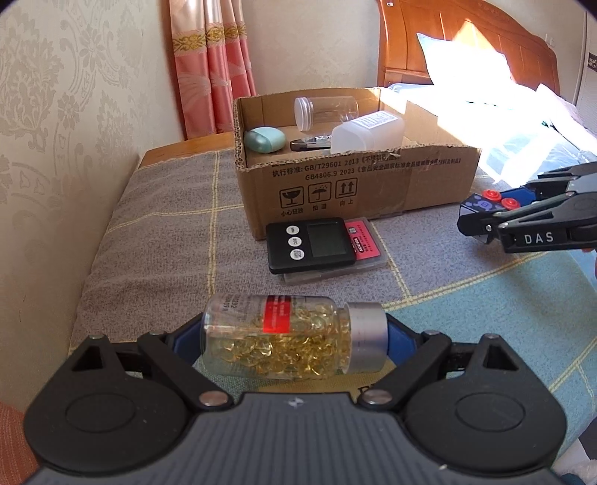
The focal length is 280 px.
What's the camera's distance to the point at (451, 137)?
a) 28.0 cm
b) 55.4 cm
a)
The point at (379, 387) is how far from the point at (358, 207)?
a) 21.0 cm
b) 4.9 cm
c) 43.4 cm
d) 10.2 cm
a)
Is the distance from the camera to the point at (358, 207) greater than the distance to the point at (186, 364)?
a) No
b) Yes
b)
Could you check which is nearer to the camera, the point at (140, 95) or the point at (96, 359)?
a) the point at (96, 359)
b) the point at (140, 95)
a)
Please determine how far apart the point at (140, 95) and the point at (96, 359) are.
a) 55.5 cm
b) 31.6 cm
c) 18.0 cm
a)
how far away is the point at (379, 387) from the camera in this shot
a) 2.7 cm
b) 6.4 cm
c) 1.7 cm
d) 4.1 cm
b)
Based on this photo, what's the distance between the point at (186, 364) and the point at (451, 137)?
a) 67.9 cm
b) 132.2 cm
c) 34.9 cm
d) 17.9 cm
c)
